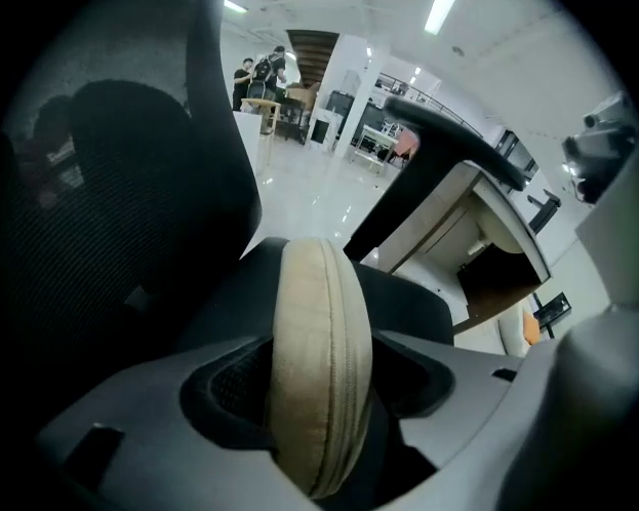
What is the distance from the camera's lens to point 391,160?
9.857ft

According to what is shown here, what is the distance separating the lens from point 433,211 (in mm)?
448

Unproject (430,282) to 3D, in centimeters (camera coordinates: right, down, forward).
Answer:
(67.3, 16.5, 81.5)

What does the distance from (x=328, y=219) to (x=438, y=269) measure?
918mm

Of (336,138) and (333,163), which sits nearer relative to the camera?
(333,163)

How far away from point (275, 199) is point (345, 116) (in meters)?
2.97

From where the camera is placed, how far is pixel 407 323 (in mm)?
232

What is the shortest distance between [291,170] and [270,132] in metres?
0.56

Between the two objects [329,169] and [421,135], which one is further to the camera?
[329,169]

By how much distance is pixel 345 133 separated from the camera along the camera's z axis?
107.79 inches

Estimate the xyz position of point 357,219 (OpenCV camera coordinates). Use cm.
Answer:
(36.4, -35.0, 143.6)

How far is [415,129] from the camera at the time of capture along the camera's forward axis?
6.12 inches

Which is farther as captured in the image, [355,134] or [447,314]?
[355,134]

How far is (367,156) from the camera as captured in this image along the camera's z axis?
284.8 centimetres

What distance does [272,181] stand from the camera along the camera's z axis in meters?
1.43

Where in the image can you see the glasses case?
(317, 330)

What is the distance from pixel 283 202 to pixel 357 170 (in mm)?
2063

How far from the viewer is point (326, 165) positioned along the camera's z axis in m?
2.25
